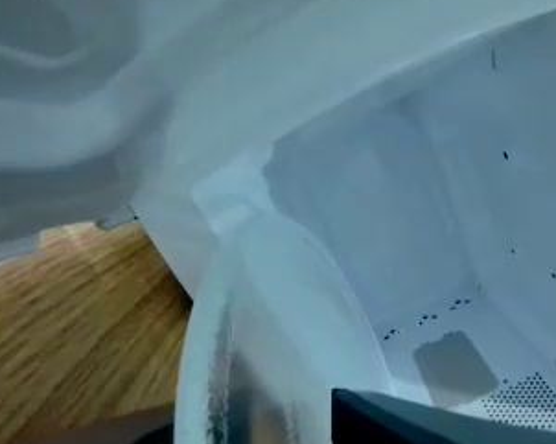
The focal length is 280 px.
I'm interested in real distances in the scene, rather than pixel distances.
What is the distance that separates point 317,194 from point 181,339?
0.259 m

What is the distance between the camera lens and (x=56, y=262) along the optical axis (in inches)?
3.41

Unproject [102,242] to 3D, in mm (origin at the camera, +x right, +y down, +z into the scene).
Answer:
(-78, 8, 112)

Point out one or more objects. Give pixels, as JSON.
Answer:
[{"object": "clear glass turntable plate", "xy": [284, 387]}]

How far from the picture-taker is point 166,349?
0.113 metres

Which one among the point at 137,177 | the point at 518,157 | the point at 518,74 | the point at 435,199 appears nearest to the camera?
the point at 137,177

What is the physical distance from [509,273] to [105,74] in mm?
355

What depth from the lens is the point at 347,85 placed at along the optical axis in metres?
0.090

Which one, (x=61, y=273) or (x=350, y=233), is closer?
(x=61, y=273)

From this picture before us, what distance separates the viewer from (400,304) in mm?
362

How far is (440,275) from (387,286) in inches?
2.96

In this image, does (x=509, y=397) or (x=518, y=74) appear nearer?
(x=518, y=74)

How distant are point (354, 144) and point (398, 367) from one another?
27.2 cm

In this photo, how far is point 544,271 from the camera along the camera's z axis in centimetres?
18.6

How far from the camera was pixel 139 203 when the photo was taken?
0.104 meters

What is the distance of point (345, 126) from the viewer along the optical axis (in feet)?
1.028

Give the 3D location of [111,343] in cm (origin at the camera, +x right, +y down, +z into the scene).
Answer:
(-6.4, 4.5, 9.1)

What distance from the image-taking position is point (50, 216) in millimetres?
66
